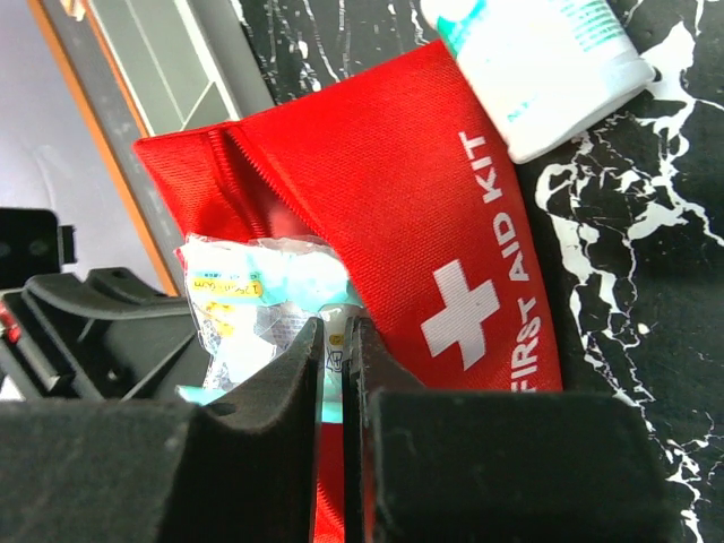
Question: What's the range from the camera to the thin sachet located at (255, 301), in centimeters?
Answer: It's 14.4cm away.

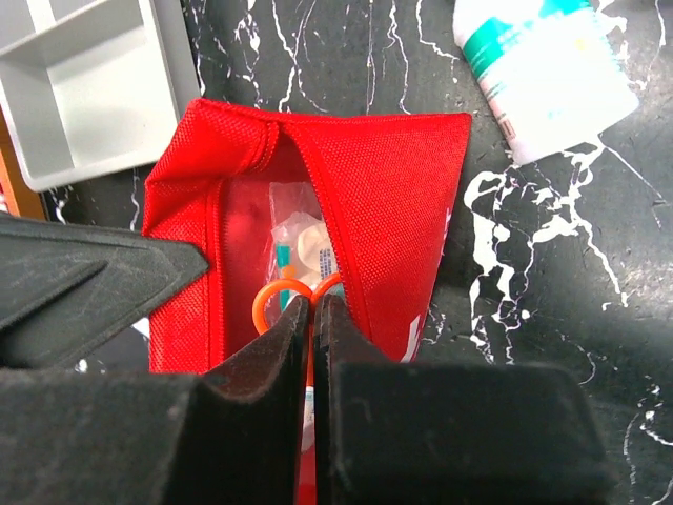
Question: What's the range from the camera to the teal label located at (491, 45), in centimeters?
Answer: It's 14.9cm away.

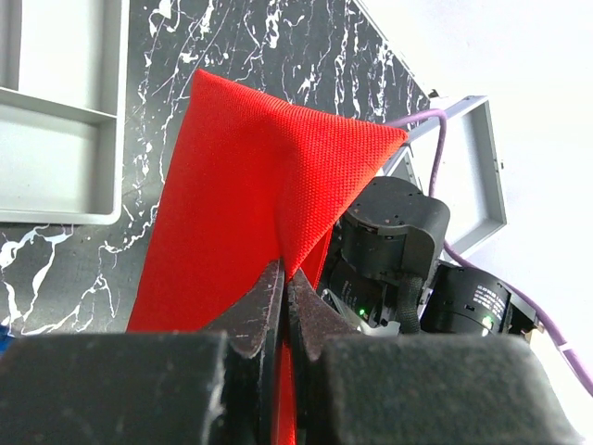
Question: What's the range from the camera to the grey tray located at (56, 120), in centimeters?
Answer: It's 28.7cm away.

